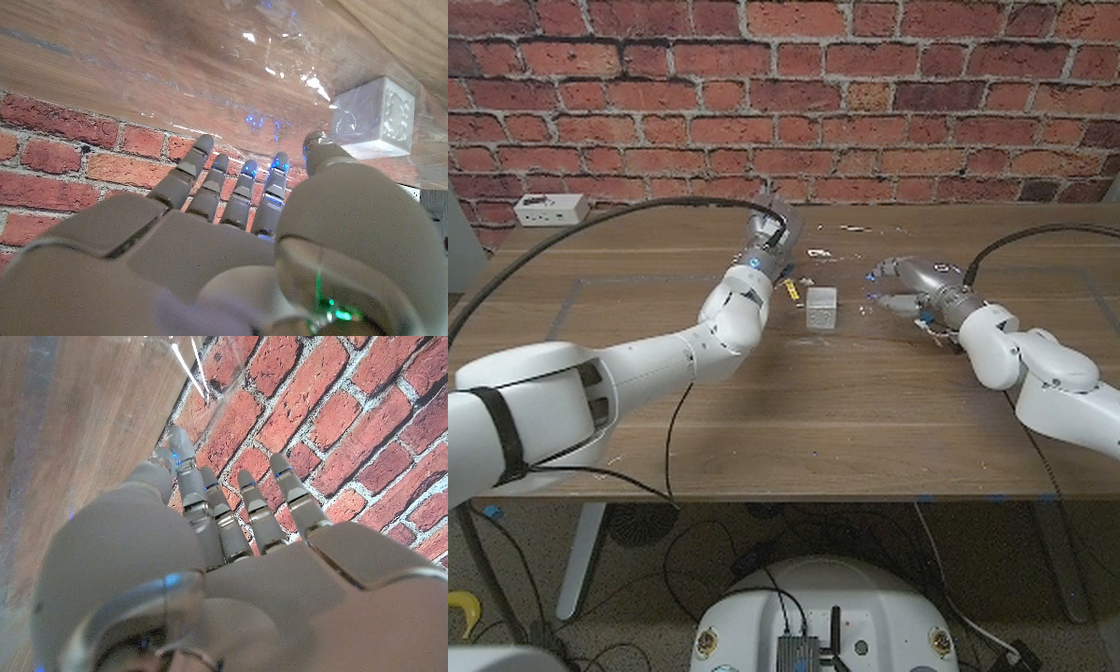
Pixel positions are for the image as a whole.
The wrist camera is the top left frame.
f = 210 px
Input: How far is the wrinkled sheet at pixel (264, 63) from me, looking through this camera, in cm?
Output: 18.6 cm from the camera.
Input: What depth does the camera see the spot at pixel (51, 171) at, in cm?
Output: 46.2 cm or so.
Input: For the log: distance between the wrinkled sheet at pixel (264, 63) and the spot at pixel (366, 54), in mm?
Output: It's about 80 mm.
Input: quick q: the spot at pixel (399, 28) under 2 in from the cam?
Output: No
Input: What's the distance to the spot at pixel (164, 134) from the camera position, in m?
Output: I'd say 0.521 m.
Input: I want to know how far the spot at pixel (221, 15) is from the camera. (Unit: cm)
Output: I'd estimate 14.6 cm.
